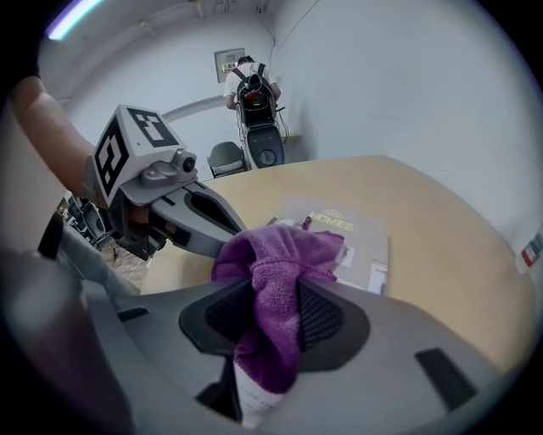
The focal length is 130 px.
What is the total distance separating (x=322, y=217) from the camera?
0.184 m

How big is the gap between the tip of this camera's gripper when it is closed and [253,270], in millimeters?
23

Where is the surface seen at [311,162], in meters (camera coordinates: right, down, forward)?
(0.153, -0.212, 0.495)

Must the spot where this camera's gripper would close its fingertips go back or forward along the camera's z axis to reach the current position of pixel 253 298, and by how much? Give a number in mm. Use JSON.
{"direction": "back", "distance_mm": 23}

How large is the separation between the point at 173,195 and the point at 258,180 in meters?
0.314

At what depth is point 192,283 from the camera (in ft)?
0.497

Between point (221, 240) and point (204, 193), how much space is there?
0.071m

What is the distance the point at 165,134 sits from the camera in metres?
0.099

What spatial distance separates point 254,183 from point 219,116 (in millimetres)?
2126

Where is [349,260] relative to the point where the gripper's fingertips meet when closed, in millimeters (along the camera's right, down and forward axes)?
(90, -2, 19)

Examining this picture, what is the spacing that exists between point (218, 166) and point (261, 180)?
140.4cm

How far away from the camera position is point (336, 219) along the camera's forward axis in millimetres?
176

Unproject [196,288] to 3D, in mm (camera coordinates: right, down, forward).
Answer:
(-46, 44, 63)

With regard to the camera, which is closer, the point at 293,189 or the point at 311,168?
the point at 293,189

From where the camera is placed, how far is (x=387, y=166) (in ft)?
1.455

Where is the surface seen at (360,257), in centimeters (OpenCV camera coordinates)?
(9.7, 4.9, 12.6)

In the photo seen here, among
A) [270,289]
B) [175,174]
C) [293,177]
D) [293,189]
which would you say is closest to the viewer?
[270,289]

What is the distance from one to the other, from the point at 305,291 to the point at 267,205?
0.748 feet

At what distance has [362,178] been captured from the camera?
356 millimetres

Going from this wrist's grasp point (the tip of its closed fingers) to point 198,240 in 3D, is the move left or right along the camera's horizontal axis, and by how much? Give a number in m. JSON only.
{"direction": "left", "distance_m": 0.061}

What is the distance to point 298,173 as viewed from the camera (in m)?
0.415

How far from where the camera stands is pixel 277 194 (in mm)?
320

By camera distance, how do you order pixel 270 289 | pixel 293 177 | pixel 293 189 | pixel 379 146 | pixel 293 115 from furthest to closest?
pixel 293 115, pixel 379 146, pixel 293 177, pixel 293 189, pixel 270 289

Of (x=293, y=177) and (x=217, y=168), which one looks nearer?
(x=293, y=177)

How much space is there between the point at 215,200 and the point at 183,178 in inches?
1.82

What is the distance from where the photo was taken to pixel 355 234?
0.497 feet

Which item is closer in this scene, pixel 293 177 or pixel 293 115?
pixel 293 177
